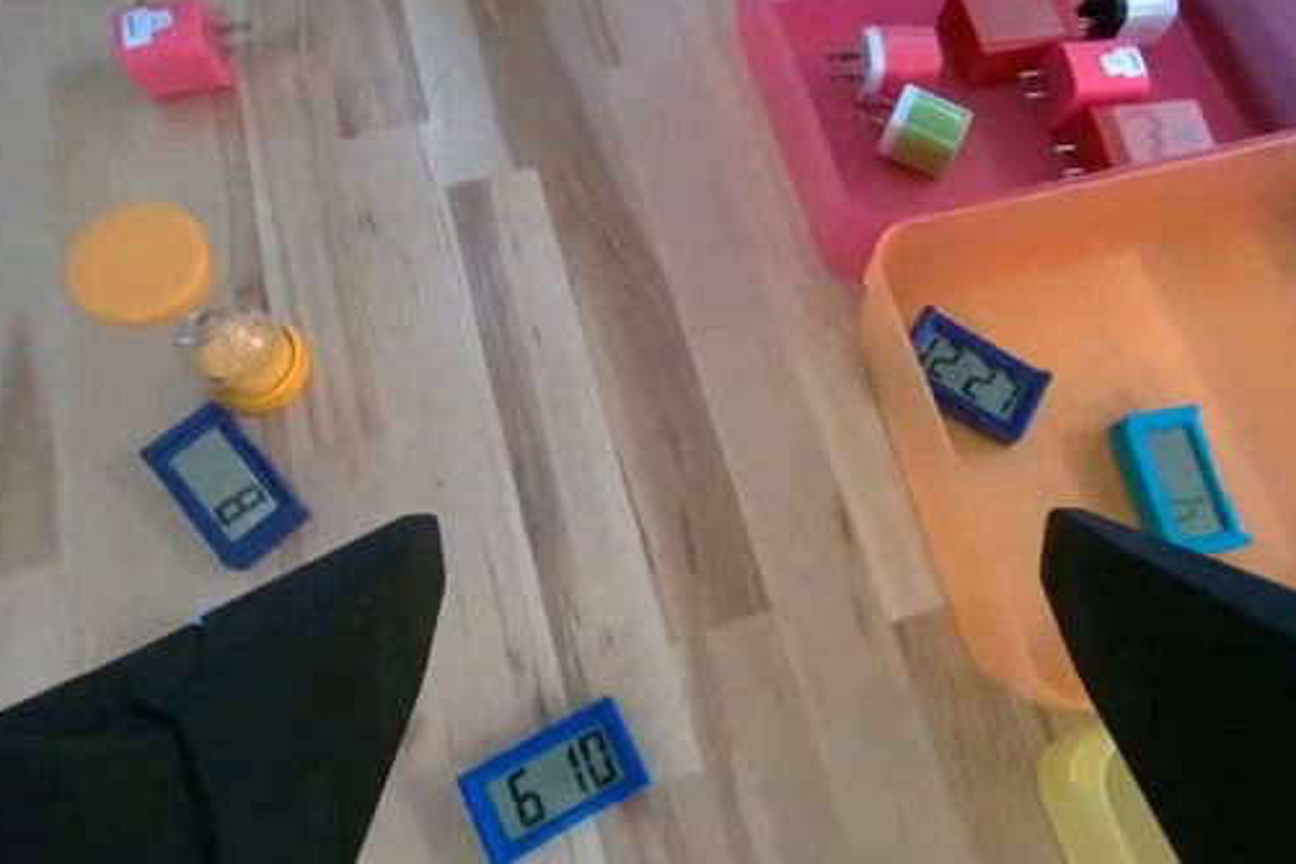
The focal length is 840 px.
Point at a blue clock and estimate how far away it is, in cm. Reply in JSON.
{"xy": [236, 500], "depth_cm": 33.2}
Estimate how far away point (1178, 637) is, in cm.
8.3
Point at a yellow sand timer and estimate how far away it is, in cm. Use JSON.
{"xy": [138, 257], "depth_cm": 27.2}
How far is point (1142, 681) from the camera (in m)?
0.088
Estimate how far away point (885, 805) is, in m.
0.316
